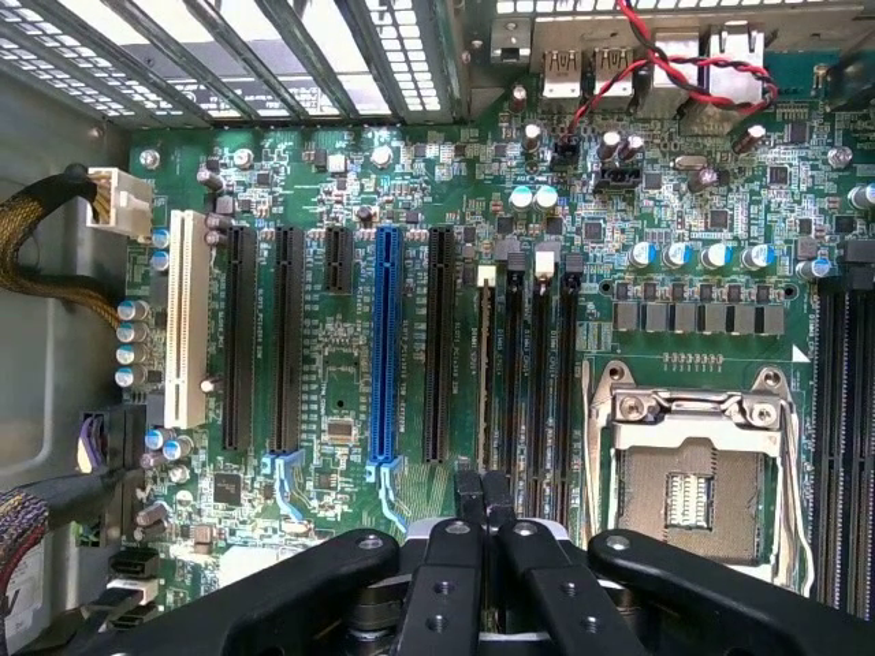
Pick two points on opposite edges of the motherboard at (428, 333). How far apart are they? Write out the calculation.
Real size ≈ 27.0 cm
Edge pixels: (123, 341), (823, 323)
Apparent size = sqrt((823 - 123)^2 + (341 - 323)^2) = 700 px
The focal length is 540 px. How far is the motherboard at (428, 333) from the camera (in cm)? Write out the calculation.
Distance from the camera = focal length * real size / apparent size = 540 * 27.0 / 700 = 20.8 cm
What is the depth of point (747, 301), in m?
0.20
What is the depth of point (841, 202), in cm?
19.5
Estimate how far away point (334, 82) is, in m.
0.18
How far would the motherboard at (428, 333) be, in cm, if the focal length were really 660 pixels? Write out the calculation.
Distance from the camera = focal length * real size / apparent size = 660 * 27.0 / 700 = 25.5 cm
